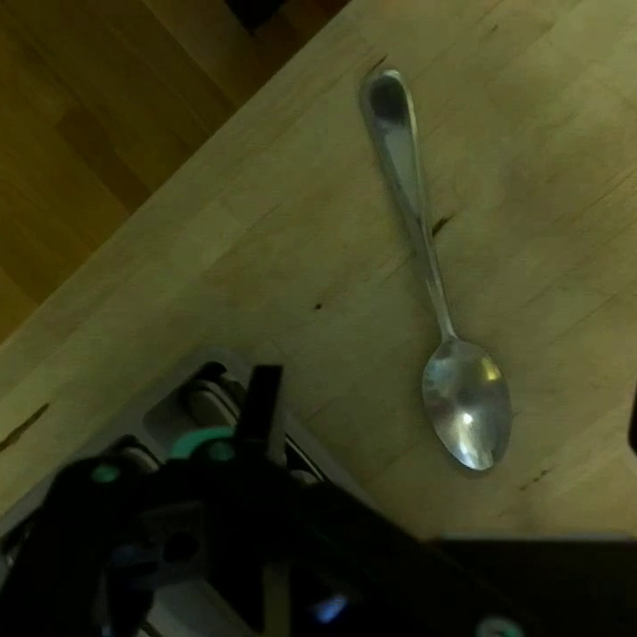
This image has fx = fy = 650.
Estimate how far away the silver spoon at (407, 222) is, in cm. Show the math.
Actual size ≈ 18.9 cm
Edge pixels: (363, 88), (489, 467)
Size in the image = √((489 - 363)² + (467 - 88)²) = 399 px
Distance from the camera = focal length × actual size / size in the image = 650 × 18.9 / 399 = 30.8 cm
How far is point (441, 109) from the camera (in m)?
0.299
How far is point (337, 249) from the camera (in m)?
0.319
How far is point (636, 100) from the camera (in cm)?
29.0
